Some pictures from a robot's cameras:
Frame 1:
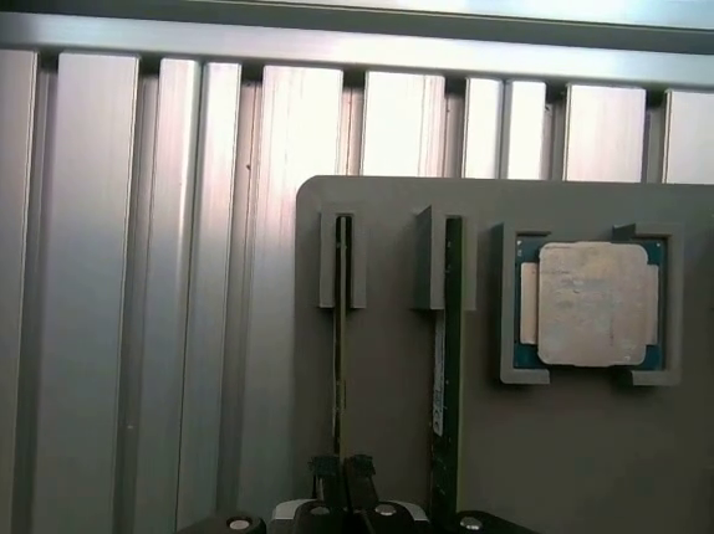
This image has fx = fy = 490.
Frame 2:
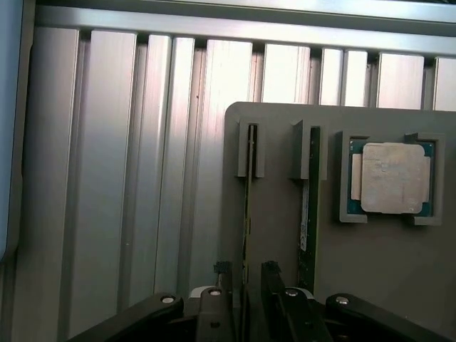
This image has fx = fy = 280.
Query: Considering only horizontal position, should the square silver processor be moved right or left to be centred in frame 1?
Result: left
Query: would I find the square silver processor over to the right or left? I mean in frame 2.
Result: right
